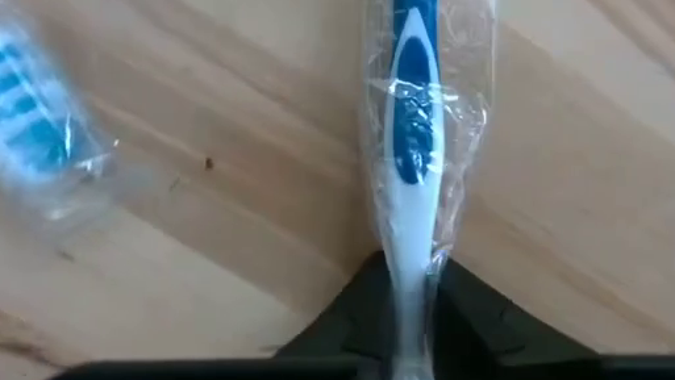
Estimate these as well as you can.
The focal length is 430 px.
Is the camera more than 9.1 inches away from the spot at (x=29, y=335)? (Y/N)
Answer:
N
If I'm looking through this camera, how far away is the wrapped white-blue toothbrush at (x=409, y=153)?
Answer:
3.5 inches
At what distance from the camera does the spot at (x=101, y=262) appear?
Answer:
4.6 inches
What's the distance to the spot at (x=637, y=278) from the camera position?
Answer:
4.0 inches
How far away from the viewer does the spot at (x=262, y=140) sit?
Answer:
4.1 inches
